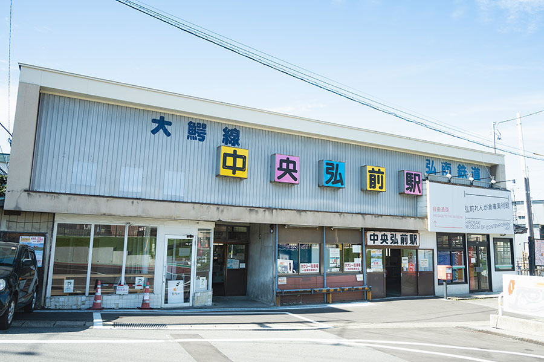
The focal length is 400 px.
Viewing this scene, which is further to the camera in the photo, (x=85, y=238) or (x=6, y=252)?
(x=85, y=238)

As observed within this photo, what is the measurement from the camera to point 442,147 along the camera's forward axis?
66.1 ft

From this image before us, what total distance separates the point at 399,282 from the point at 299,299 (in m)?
6.23

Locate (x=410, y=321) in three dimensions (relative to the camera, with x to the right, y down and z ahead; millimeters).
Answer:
(4595, 4665, 13289)

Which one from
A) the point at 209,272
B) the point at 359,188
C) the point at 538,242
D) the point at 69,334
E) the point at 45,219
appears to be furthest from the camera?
the point at 538,242

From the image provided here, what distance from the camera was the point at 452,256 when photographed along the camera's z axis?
1984 centimetres

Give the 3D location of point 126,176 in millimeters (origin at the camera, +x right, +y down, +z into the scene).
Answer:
(-4802, -140, 13195)

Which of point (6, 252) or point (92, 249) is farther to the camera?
point (92, 249)

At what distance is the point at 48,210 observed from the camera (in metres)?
11.7

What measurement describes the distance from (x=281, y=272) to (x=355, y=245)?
3.82 metres

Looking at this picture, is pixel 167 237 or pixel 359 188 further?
pixel 359 188

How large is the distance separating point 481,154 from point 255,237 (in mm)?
13598

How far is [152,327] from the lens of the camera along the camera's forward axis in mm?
10062

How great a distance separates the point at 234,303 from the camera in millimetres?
15273

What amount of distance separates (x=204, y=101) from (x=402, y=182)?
32.7ft

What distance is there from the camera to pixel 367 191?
17812mm

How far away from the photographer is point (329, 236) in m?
16.7

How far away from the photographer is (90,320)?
10.4 meters

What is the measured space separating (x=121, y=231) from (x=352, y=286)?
9.54 meters

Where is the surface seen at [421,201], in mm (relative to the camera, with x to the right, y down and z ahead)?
(7104, 976, 18969)

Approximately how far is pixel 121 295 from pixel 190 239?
2865 millimetres

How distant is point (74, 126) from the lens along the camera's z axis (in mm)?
12664

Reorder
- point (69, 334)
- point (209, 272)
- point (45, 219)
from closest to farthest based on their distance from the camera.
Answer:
1. point (69, 334)
2. point (45, 219)
3. point (209, 272)
